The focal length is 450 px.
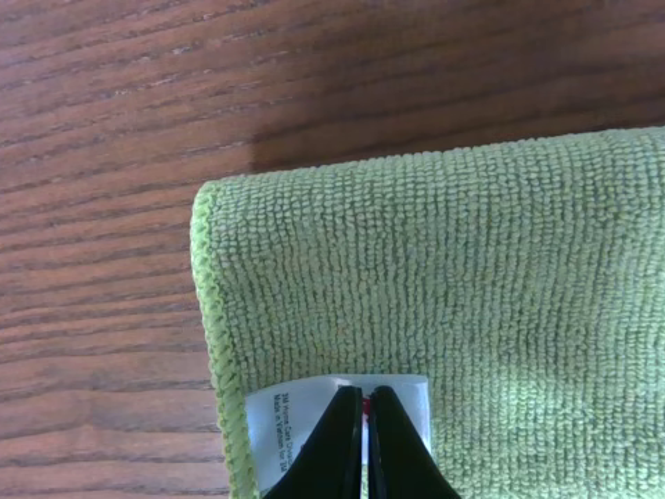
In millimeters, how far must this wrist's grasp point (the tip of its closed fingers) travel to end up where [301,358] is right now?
16

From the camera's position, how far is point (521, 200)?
7.9cm

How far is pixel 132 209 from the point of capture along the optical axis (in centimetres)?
12.3

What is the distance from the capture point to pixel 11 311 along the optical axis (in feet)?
0.445

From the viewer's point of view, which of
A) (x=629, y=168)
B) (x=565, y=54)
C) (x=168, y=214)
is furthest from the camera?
(x=168, y=214)

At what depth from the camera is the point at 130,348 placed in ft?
0.426

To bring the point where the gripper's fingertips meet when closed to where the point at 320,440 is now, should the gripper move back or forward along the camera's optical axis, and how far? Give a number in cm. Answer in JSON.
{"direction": "back", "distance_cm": 2.6}

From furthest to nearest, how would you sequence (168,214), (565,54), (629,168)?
1. (168,214)
2. (565,54)
3. (629,168)

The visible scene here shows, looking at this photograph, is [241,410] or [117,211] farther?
[117,211]

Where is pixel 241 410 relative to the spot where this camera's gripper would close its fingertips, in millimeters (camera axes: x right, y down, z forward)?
(-24, 0, 1)

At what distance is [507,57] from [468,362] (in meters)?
0.068

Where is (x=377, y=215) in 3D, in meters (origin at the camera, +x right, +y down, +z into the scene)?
(0.009, -0.006, 0.085)

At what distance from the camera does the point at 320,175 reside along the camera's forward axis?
8.9 centimetres

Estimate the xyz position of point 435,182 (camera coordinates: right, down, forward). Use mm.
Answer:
(19, -12, 82)

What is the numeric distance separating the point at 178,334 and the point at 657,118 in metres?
0.129

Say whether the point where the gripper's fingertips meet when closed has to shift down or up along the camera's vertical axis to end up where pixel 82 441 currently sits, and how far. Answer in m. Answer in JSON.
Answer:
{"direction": "down", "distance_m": 0.023}

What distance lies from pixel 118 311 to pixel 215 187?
58 millimetres

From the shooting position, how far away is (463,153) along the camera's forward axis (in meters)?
0.084

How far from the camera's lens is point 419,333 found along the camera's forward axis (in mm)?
90

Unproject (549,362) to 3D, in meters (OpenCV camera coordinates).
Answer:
(0.043, 0.022, 0.086)

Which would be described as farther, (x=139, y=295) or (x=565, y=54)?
(x=139, y=295)

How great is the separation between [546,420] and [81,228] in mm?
125

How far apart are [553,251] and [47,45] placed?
133 mm

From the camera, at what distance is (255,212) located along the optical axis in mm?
90

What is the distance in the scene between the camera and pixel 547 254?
0.265 feet

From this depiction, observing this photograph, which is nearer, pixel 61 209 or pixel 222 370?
pixel 222 370
